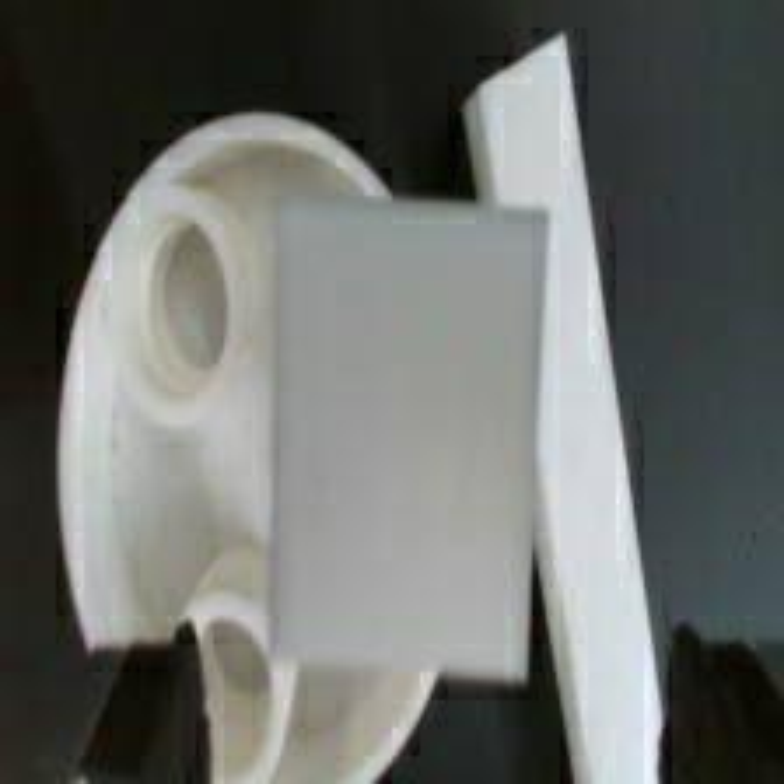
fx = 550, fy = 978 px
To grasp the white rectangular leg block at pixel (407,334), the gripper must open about 3.4 cm.
